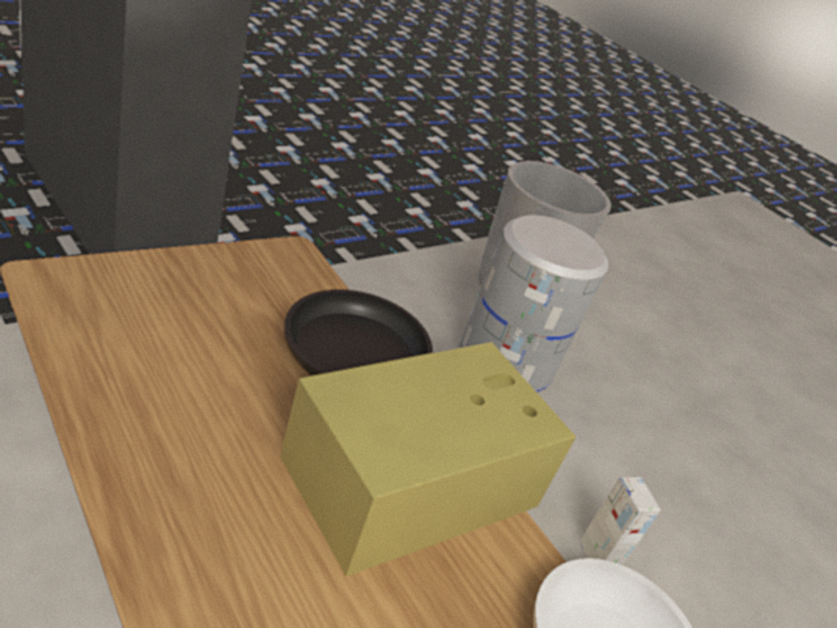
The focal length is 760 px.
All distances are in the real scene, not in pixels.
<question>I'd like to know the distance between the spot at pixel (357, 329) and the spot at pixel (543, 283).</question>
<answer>6 in</answer>
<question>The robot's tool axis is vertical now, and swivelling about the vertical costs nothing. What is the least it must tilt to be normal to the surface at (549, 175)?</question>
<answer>88 degrees</answer>
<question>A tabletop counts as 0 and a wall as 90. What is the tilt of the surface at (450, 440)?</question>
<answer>0 degrees</answer>
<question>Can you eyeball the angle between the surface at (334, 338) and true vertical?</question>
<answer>90 degrees</answer>
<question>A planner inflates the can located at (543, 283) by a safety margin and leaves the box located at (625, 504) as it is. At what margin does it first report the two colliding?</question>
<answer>5 in</answer>
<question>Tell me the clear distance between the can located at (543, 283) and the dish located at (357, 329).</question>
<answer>1 in</answer>
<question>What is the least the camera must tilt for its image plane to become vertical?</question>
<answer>34 degrees</answer>
